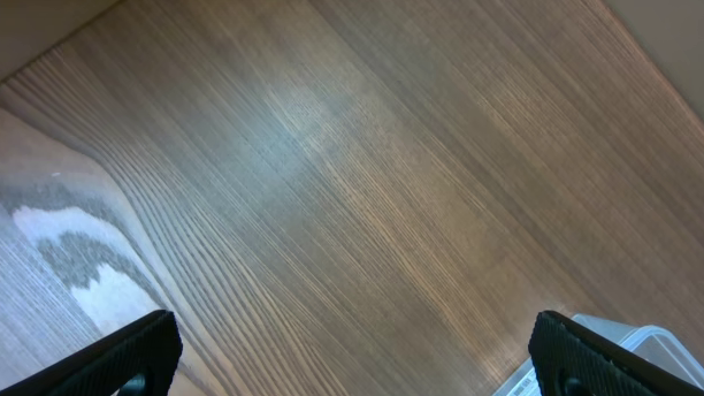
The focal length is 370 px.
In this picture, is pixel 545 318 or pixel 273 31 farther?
pixel 273 31

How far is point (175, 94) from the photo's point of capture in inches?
15.44

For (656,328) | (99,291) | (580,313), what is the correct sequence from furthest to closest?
(580,313) → (99,291) → (656,328)

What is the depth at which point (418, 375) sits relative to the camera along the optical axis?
383 mm

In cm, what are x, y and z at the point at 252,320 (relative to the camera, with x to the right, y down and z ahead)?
(-10.0, 12.4, 37.8)

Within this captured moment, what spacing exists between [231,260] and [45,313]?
186 mm

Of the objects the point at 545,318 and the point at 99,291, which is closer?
the point at 545,318

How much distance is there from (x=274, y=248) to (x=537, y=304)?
0.29m

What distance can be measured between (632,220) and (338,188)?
0.33m

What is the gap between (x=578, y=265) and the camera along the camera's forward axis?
0.40 meters

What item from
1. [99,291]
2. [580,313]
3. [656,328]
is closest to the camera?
[656,328]

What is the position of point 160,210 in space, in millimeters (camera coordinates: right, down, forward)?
(-195, 12, 382)

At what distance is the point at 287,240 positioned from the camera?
0.39 metres

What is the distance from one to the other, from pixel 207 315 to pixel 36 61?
0.32 metres

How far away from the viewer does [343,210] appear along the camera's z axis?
39.3 centimetres

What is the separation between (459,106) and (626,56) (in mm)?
213

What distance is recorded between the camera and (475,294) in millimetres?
393

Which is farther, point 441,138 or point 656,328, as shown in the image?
point 441,138

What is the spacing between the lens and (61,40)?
1.277 feet

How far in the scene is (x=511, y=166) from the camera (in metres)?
0.41

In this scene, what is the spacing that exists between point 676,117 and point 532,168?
0.19 meters

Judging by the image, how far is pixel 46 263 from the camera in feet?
1.22

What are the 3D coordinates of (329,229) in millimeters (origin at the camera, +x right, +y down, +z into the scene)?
(-23, 33, 390)
